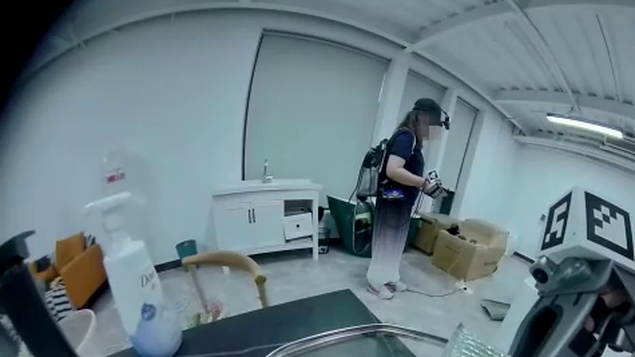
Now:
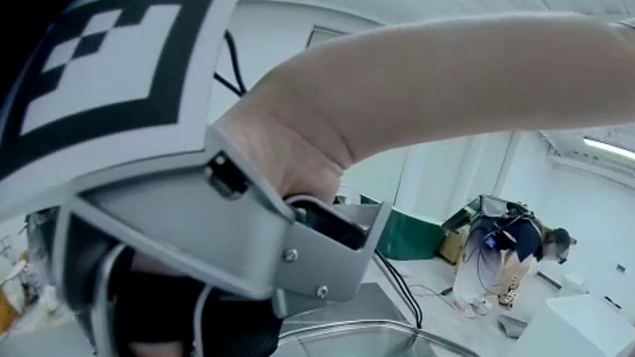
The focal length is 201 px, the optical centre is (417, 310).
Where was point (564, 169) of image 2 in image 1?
[530, 148]
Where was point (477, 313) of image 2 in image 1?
[460, 300]
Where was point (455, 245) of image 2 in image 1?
[429, 235]
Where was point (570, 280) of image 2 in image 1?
hidden
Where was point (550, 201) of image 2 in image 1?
[519, 181]
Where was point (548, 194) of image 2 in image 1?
[516, 174]
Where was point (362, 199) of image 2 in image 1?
[330, 201]
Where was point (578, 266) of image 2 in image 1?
hidden
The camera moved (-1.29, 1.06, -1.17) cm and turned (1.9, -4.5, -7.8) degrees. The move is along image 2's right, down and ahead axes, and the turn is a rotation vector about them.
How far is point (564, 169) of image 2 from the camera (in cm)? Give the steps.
Same point in image 1: (530, 148)
Lens distortion: too large to triangulate
Depth by eye: about 305.1 cm
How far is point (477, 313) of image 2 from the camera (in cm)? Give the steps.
Same point in image 1: (460, 300)
Lens distortion: small
Without the rotation = (460, 300) rotated by (-1.9, 4.5, 7.8) degrees = (477, 314)
Shift in y = 314 - 313 = 1 px, too small to triangulate
Depth by eye: about 199.7 cm
